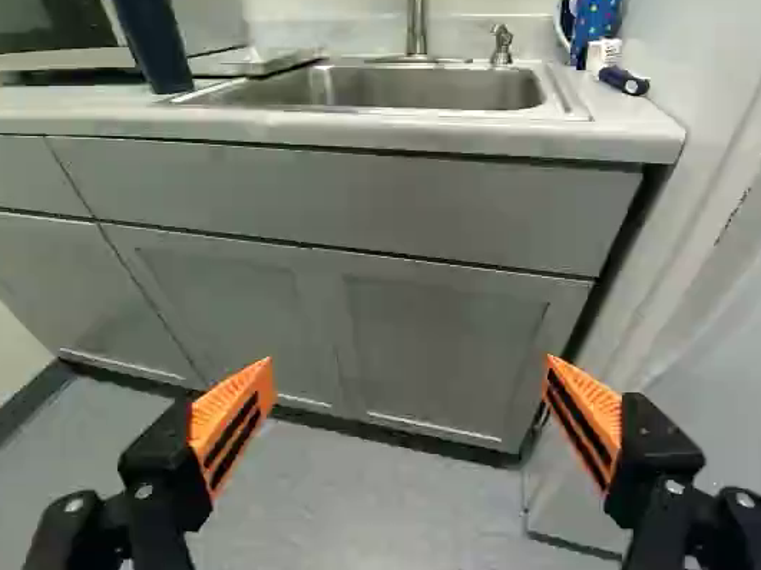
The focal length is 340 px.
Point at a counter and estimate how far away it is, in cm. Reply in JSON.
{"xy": [86, 109], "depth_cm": 53.6}
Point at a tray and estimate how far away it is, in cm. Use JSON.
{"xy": [257, 62], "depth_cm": 69.1}
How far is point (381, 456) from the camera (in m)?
0.936
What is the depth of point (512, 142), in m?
0.420
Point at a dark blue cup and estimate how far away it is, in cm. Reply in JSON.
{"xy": [151, 35], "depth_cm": 53.6}
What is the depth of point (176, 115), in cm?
49.6
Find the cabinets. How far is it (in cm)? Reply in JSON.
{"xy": [234, 297], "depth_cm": 72.2}
